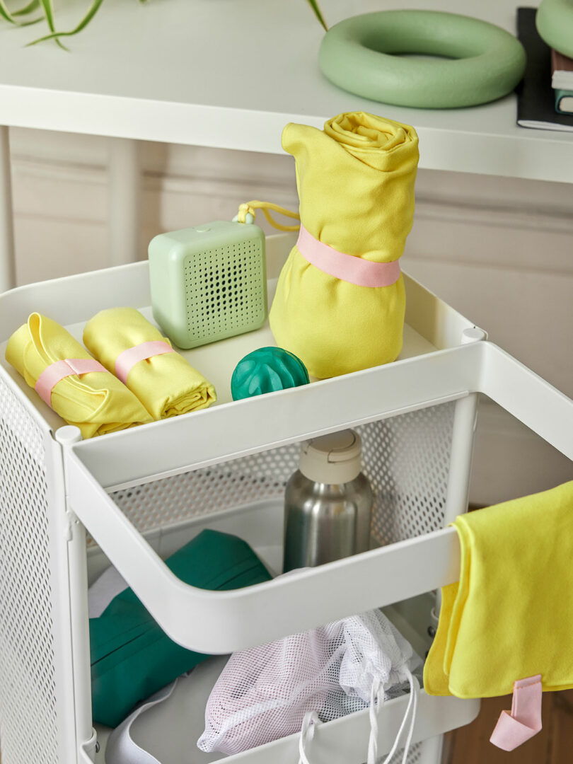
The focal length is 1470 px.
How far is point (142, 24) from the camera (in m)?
1.573
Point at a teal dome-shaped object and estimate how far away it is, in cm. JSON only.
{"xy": [267, 373], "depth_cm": 107.3}
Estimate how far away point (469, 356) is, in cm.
112.9
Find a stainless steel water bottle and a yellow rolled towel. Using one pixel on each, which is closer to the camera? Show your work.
Stainless steel water bottle: pixel (327, 503), depth ≈ 124.2 cm
Yellow rolled towel: pixel (354, 228), depth ≈ 108.2 cm
Comparison: 108.2 < 124.2
Answer: yellow rolled towel
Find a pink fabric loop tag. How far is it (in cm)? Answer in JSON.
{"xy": [346, 264], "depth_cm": 110.1}
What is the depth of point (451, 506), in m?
1.244
